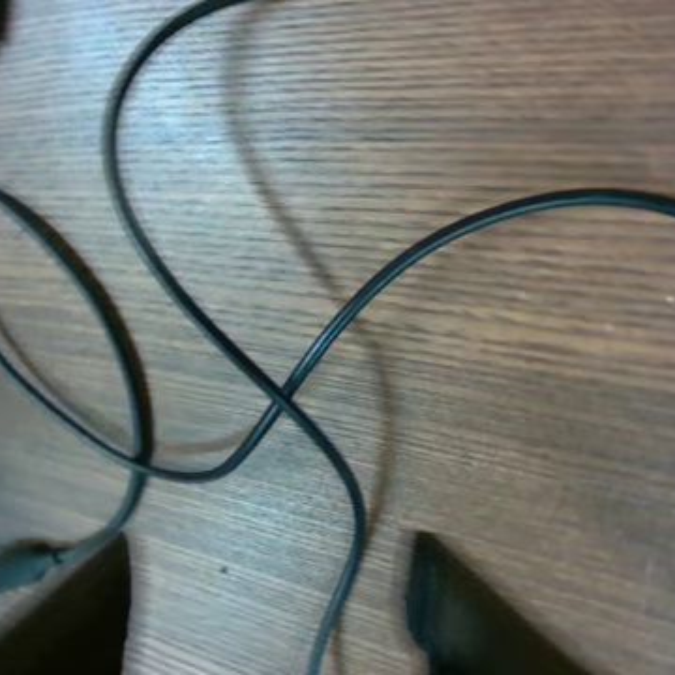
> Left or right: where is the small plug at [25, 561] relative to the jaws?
To grasp the small plug at [25, 561], the jaws have to slide left.
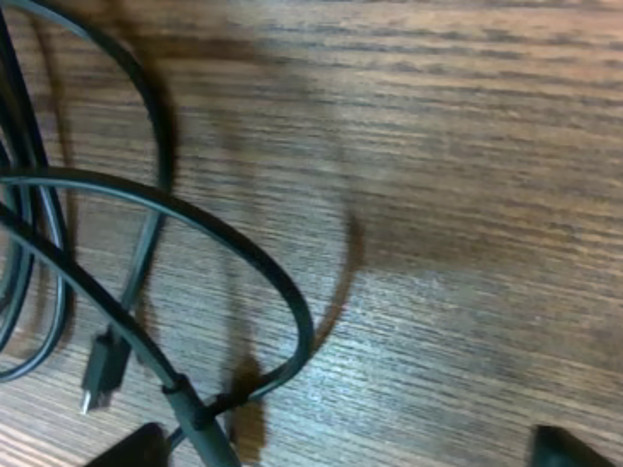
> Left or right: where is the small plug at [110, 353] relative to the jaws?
To grasp the small plug at [110, 353], the jaws have to slide left.
